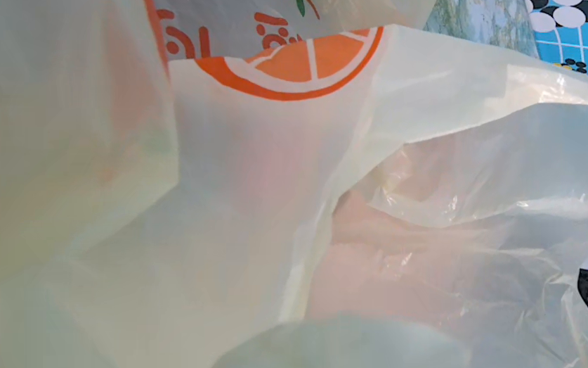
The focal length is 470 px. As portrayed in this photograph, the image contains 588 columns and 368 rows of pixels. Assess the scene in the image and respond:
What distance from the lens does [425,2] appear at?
26.5 centimetres

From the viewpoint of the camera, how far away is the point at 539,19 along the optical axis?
711 millimetres

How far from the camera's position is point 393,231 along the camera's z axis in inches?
10.80

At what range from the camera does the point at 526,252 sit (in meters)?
0.242

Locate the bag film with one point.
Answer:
[265, 185]

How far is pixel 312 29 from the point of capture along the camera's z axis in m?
0.240

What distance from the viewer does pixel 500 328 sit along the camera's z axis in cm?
23.4
